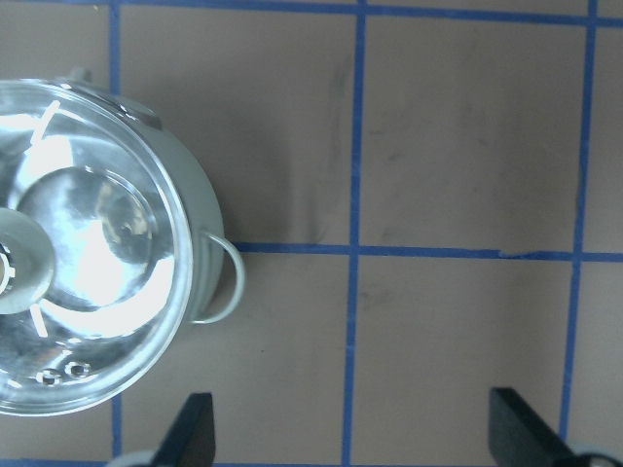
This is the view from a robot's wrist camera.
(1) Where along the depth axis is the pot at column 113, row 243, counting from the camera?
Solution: 39.3 centimetres
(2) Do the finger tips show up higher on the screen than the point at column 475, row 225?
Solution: no
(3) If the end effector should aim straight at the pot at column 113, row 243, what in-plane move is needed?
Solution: left: 18.8 centimetres, then up: 2.8 centimetres
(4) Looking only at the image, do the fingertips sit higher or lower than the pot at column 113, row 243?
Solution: lower
